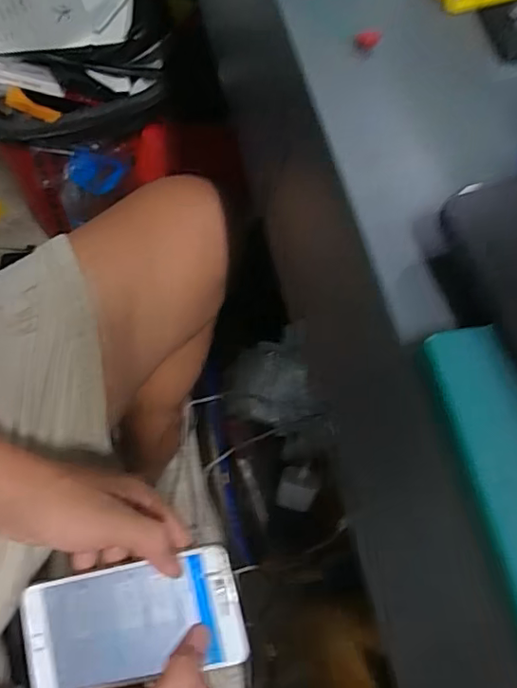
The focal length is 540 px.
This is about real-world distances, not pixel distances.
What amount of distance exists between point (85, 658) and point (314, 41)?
16.41 inches

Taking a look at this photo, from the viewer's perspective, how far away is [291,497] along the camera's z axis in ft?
2.15

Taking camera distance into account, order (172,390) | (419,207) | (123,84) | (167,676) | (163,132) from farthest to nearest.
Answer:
(163,132)
(123,84)
(172,390)
(167,676)
(419,207)

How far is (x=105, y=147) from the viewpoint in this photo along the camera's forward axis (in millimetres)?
733

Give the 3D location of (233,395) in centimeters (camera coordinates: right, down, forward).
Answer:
(-3.6, 6.3, 68.5)

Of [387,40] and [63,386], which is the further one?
[63,386]

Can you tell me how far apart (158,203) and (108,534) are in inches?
10.30

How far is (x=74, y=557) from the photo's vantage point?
0.40m

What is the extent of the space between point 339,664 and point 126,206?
2.311 ft

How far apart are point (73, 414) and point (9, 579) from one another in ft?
0.42

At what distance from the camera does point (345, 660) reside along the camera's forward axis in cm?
81.1

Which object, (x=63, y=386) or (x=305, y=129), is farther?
(x=305, y=129)

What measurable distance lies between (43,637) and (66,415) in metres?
0.16

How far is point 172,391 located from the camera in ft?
2.11

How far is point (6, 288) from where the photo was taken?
41.5 centimetres

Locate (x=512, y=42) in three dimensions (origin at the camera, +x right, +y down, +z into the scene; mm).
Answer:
(121, -148, 270)

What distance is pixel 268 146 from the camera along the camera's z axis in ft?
2.37

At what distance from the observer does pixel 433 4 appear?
0.922ft

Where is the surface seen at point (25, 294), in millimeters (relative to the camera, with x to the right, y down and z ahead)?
(-185, -40, 409)

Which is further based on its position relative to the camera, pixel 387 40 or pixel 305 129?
pixel 305 129

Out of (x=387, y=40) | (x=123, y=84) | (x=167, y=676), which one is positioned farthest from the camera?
(x=123, y=84)

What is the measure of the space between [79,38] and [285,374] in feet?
1.64

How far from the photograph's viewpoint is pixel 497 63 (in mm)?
267
